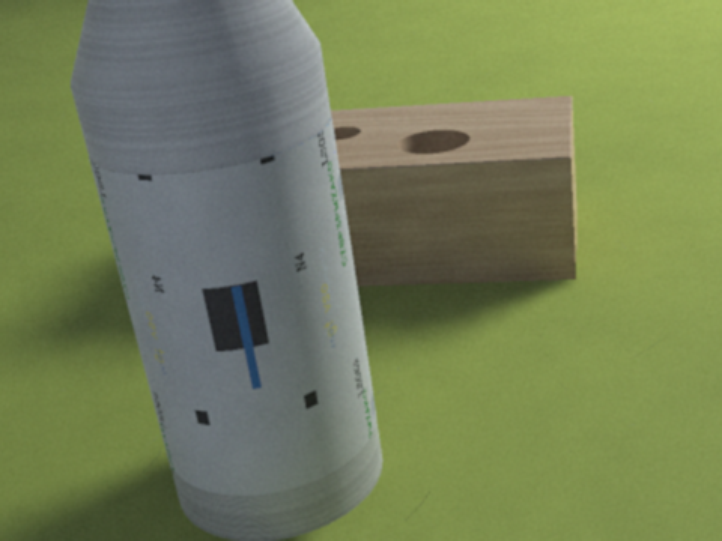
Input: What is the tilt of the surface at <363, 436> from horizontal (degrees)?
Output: 89
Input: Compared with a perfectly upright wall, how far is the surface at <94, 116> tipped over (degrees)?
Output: 0
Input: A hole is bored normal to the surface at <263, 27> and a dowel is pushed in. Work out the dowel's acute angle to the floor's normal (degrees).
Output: 65
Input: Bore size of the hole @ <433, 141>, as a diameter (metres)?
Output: 0.028
